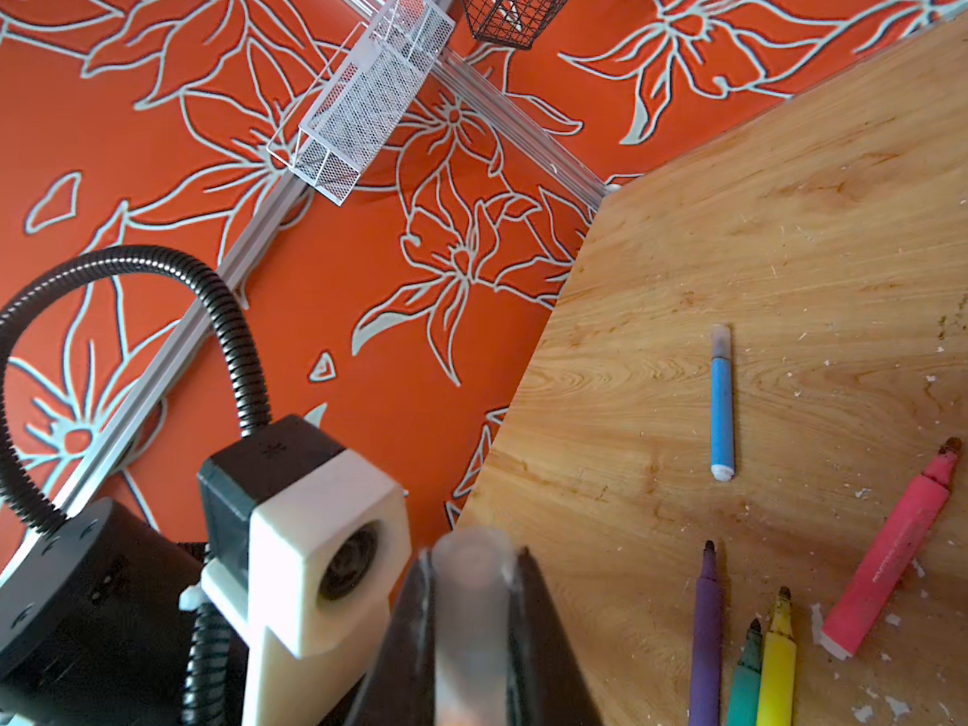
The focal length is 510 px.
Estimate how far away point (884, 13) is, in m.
0.489
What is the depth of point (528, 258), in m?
0.857
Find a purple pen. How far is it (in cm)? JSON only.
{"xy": [703, 711], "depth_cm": 29.4}
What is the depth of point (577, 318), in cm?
71.6
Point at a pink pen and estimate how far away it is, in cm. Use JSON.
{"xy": [905, 531], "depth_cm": 26.0}
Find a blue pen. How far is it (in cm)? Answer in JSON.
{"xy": [724, 434], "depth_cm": 38.7}
